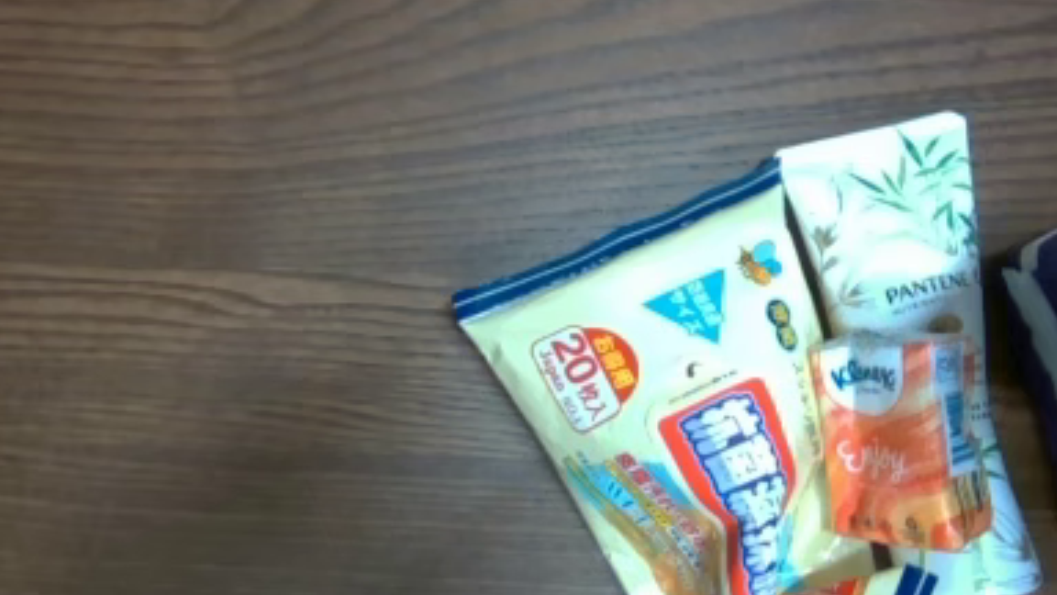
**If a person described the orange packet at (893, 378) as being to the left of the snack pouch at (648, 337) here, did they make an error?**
yes

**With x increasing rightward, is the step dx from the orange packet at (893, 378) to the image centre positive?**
no

